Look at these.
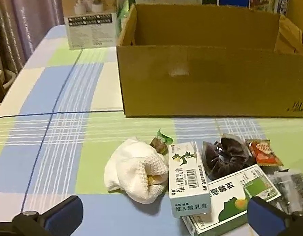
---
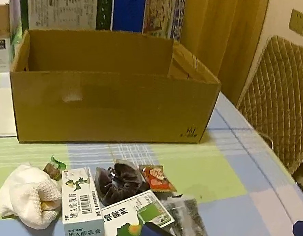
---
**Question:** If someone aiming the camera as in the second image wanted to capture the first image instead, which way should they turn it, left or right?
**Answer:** left

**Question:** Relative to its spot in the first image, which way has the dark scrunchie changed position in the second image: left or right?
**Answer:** left

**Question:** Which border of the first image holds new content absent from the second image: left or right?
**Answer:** left

